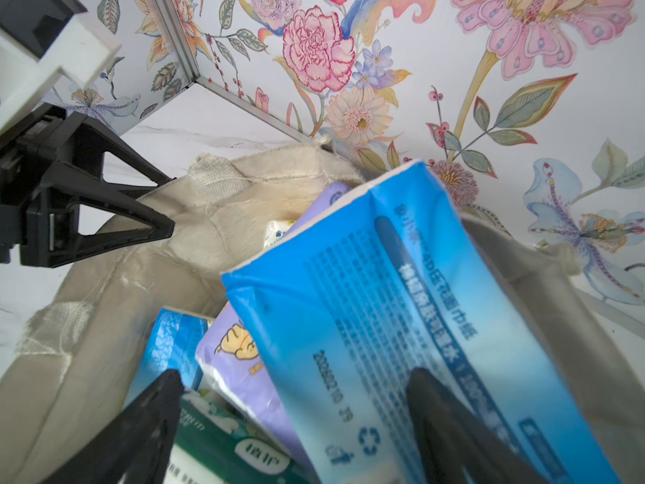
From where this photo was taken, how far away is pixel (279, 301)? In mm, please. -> Roughly 95 mm
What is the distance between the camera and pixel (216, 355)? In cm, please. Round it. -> Roughly 15 cm
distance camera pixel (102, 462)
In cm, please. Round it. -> Roughly 6 cm
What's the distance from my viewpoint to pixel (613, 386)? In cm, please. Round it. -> Roughly 13 cm
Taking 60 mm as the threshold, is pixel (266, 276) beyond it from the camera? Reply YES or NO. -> YES
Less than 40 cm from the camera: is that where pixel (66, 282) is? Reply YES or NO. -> YES
